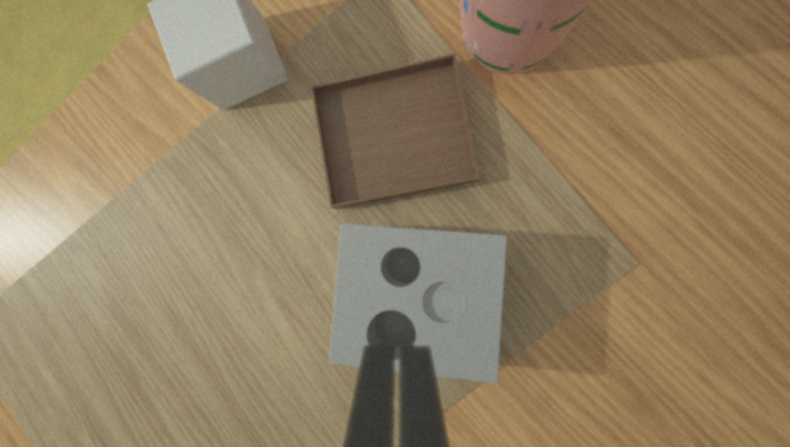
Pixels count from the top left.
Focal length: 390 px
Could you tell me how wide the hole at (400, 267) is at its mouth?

Approx. 2.4 centimetres

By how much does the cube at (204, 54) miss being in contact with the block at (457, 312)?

Approx. 11.9 centimetres

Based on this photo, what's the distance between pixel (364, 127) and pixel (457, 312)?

Approx. 14.3 centimetres

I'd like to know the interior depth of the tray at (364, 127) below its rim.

Approx. 1.0 centimetres

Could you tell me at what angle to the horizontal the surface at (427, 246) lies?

Approx. 0 degrees

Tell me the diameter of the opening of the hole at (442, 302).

Approx. 2.4 centimetres

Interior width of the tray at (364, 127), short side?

Approx. 8.4 centimetres

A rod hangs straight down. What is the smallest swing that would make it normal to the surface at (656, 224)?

Approx. 0 degrees

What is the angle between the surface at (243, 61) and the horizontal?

Approx. 90 degrees

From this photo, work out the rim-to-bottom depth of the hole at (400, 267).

Approx. 2.7 centimetres

